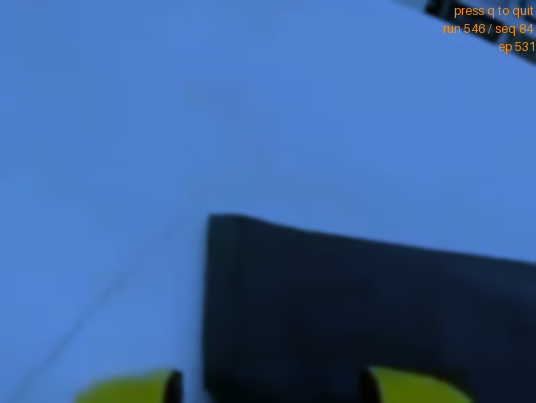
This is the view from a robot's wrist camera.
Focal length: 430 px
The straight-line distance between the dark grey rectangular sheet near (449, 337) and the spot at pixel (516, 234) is twelve centimetres.
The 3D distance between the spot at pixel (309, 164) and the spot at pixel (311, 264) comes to eight centimetres.
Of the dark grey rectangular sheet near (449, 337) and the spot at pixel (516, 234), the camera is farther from the spot at pixel (516, 234).
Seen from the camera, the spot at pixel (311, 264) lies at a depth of eighteen centimetres.
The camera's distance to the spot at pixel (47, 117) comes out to twenty-three centimetres.
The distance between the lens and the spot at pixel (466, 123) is thirty-seven centimetres.
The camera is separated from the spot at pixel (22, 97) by twenty-four centimetres.
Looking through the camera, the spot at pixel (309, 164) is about twenty-five centimetres away.
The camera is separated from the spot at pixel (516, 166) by thirty-three centimetres.
